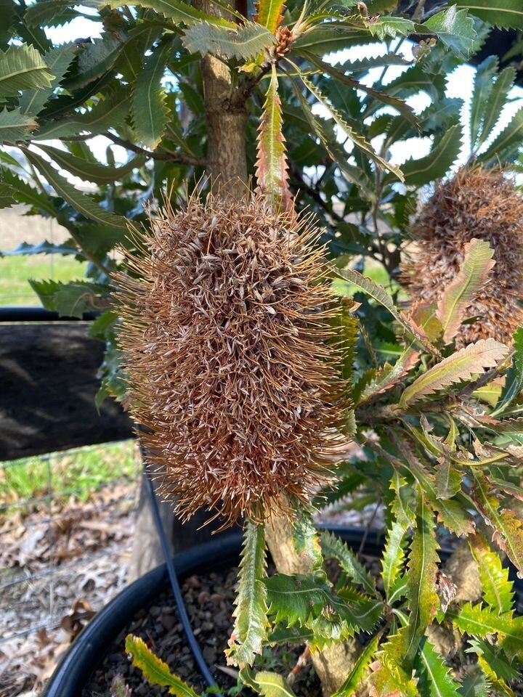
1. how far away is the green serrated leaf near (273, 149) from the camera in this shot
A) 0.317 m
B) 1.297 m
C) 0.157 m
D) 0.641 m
A
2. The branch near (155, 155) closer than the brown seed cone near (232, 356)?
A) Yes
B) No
B
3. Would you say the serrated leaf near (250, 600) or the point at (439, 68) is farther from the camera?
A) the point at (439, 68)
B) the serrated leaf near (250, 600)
A
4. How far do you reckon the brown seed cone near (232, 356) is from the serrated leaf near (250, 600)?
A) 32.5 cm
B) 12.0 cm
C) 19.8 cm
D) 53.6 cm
B
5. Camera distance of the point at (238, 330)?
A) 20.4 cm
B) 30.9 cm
B
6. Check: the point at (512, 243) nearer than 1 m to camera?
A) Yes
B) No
A
